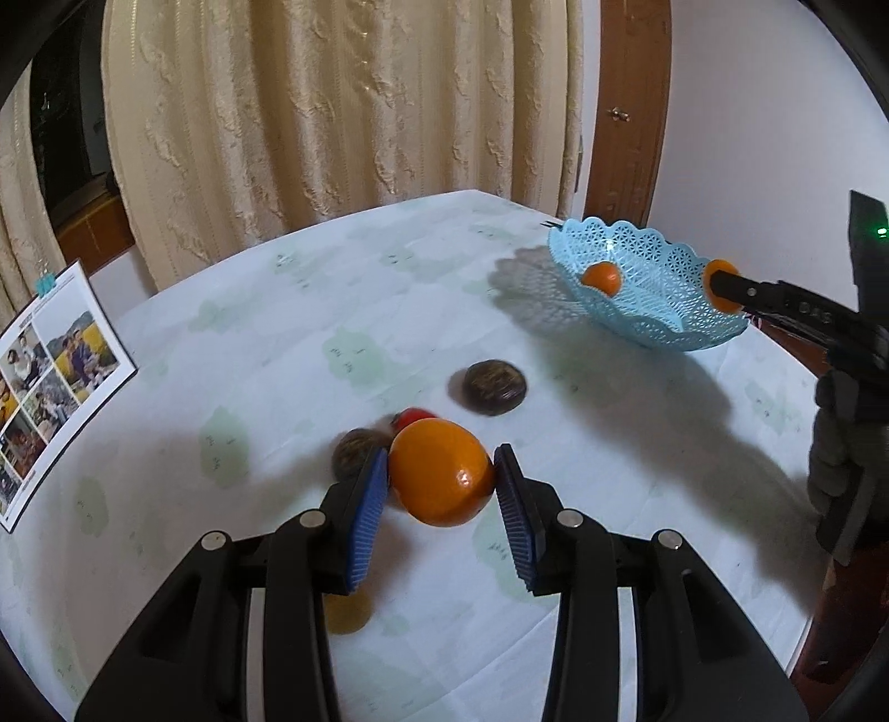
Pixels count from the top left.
Q1. A list sorted from nearest to farthest from the camera puts the dark brown rough fruit near (495, 387) before the orange near (439, 467). Is that order wrong or correct?
A1. wrong

Q2. If a background remover erased everything farther away than the nearer of the orange near (439, 467) and the dark brown rough fruit near (495, 387), would the orange near (439, 467) be erased?
A2. no

Q3. Suppose two grippers wait at opposite side edges of the image. Which one, left or right, has the longer reach to the light-blue lattice basket near (662, 306)?
A3. left

Q4. Going by the picture, should the light-blue lattice basket near (662, 306) be shifted right or left to make it less off-centre?
A4. left

